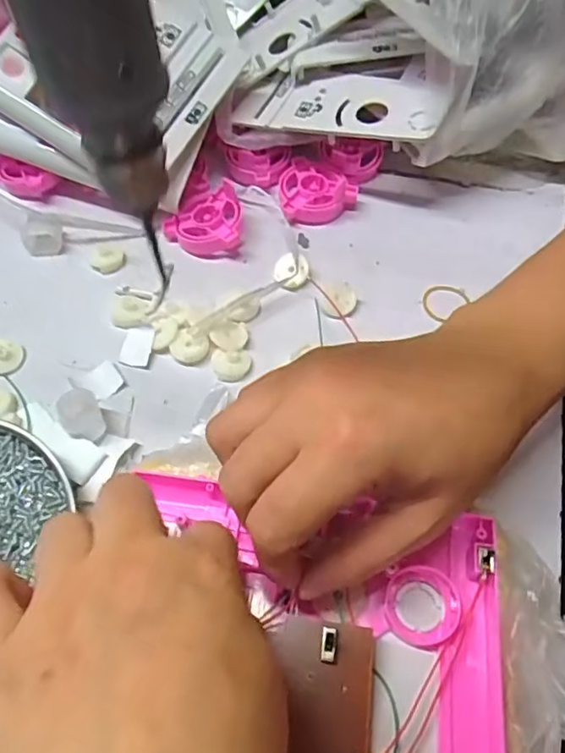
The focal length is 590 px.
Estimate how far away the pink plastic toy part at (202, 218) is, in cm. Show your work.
Edges: (162, 227), (243, 227)
Actual span ≈ 5.4 cm
Span in the image = 243 - 162 = 81 px
Depth = focal length · actual span / span in the image = 590 · 5.4 / 81 = 39.3 cm
